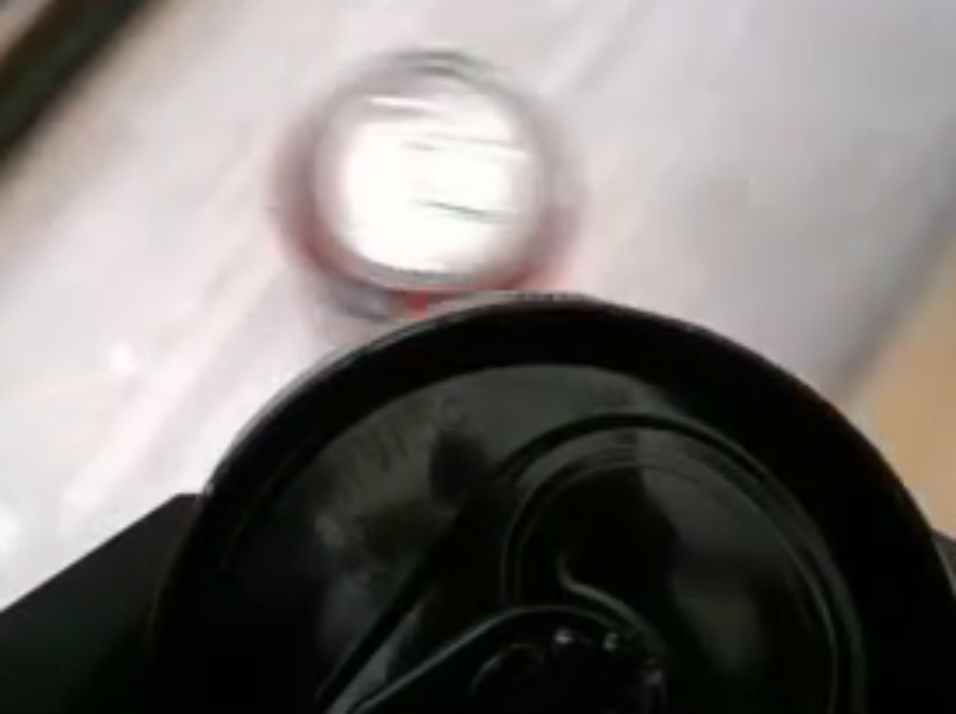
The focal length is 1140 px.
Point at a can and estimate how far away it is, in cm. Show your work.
Position in the image: (421, 162)
Endpoints: (278, 214), (557, 147)
Size in the image = √((557 - 278)² + (214 - 147)²) = 287 px
Physical size ≈ 6.2 cm
Distance from the camera = focal length · physical size / size in the image = 1140 · 6.2 / 287 = 24.6 cm
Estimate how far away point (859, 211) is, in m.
0.37
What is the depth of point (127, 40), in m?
0.37
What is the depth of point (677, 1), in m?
0.38
